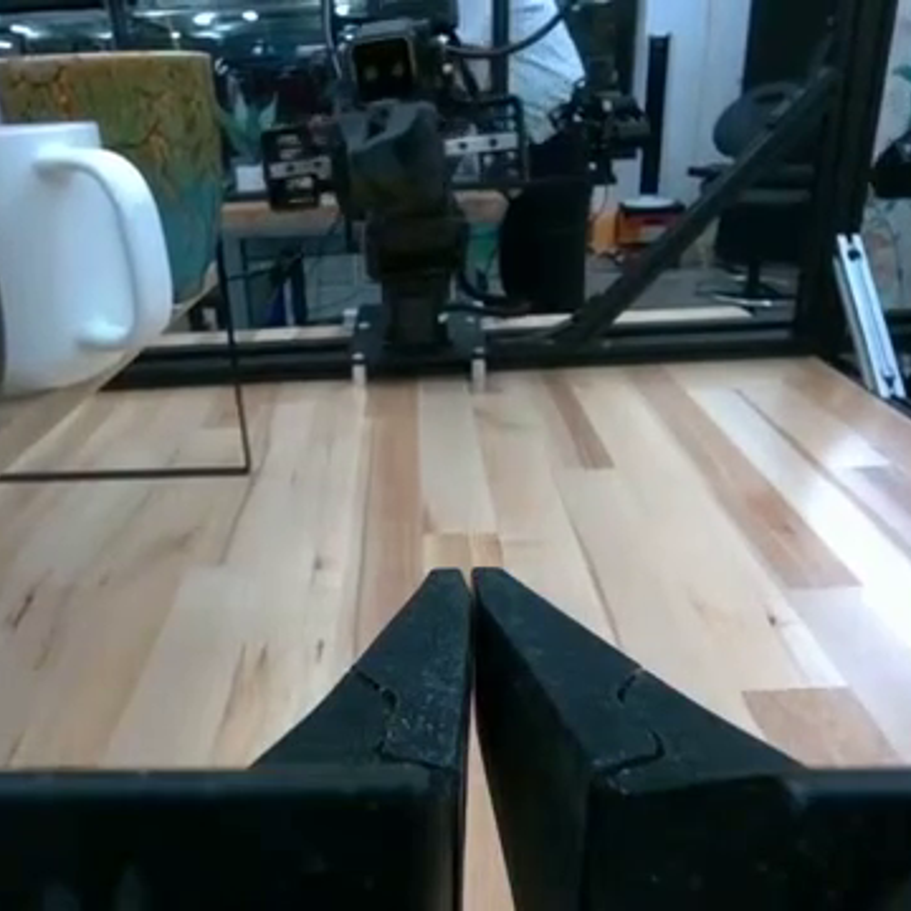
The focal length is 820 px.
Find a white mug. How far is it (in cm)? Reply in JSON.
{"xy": [59, 191], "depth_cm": 27.0}
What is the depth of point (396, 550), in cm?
47.2
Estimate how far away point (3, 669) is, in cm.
38.8
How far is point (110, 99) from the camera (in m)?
0.35
